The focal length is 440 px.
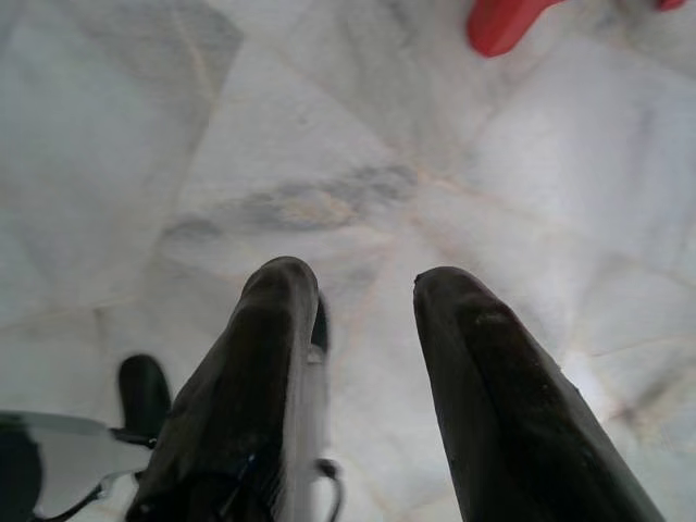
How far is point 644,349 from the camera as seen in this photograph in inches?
26.01

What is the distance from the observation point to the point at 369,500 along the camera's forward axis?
2.157 ft

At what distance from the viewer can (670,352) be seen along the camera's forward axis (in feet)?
2.17

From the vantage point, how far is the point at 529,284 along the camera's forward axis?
2.150 ft

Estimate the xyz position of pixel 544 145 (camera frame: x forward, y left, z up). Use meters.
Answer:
(0.653, -0.296, 0.171)

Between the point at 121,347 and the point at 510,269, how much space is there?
23.39 inches

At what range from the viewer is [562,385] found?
6.1cm

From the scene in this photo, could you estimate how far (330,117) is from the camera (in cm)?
65.2

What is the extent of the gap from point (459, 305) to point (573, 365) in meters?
0.68

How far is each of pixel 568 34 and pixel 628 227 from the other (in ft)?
1.00

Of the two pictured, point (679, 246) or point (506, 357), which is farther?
point (679, 246)

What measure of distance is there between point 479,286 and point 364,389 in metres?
0.60

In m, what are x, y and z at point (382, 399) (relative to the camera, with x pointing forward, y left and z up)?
(0.656, -0.054, -0.210)

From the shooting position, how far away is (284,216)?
0.65 m

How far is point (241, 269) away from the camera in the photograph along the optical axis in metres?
0.65

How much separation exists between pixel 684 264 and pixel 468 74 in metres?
0.44

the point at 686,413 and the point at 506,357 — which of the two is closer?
the point at 506,357

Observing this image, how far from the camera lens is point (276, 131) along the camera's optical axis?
65.2 centimetres

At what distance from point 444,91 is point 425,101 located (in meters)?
0.03

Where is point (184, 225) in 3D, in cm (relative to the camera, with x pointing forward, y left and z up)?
(65.5, 24.2, 5.0)
